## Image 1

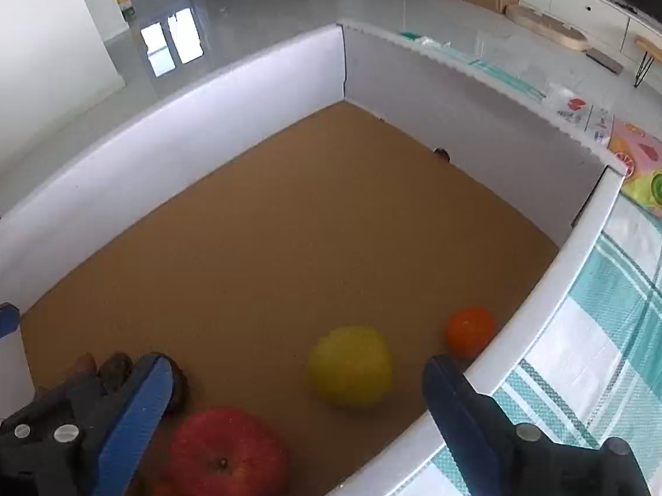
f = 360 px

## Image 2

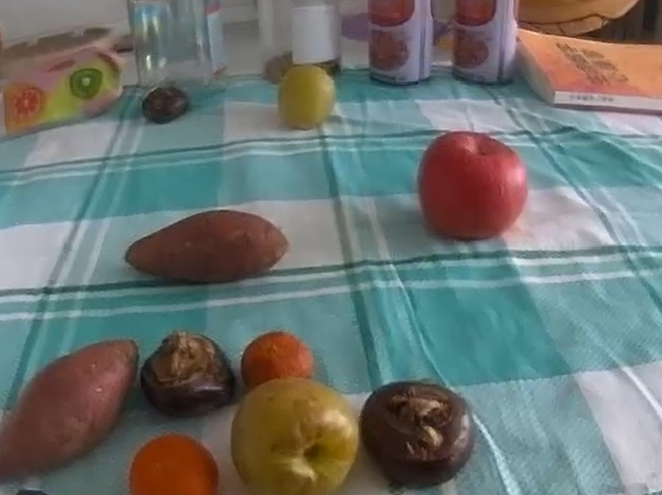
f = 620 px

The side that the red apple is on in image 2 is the right.
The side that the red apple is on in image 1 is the left.
